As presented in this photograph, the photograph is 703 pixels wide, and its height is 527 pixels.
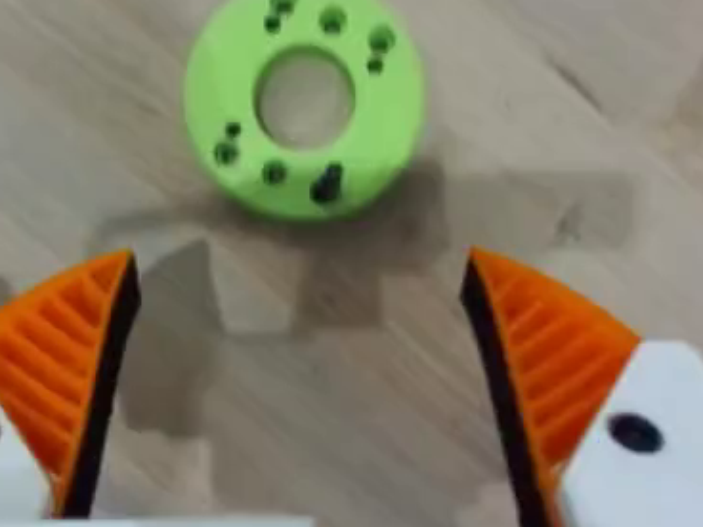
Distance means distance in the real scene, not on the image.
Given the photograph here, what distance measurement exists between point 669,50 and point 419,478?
0.641 ft

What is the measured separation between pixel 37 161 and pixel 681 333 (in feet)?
0.87

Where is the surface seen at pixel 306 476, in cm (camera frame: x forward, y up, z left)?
(28.3, -8.6, 1.9)

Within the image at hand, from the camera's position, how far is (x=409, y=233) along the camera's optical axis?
11.06 inches

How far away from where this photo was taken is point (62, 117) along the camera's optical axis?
269mm

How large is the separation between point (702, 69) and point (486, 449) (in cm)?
17.2

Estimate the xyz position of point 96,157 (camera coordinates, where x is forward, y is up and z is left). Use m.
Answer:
(0.271, 0.042, 0.102)

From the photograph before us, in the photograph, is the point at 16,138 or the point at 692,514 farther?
the point at 16,138

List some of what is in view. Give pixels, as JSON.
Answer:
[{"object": "green ring", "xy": [302, 98]}]

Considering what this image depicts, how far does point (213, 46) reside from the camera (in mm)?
253

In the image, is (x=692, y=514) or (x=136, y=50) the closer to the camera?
(x=692, y=514)

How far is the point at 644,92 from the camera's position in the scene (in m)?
0.28

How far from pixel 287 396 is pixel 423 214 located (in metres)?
0.09

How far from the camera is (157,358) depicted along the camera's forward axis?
27.7 cm

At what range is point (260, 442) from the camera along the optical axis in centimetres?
28.1

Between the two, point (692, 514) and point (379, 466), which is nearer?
point (692, 514)

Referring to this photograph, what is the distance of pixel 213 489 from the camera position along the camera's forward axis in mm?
281

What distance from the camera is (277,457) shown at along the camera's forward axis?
28.2 centimetres
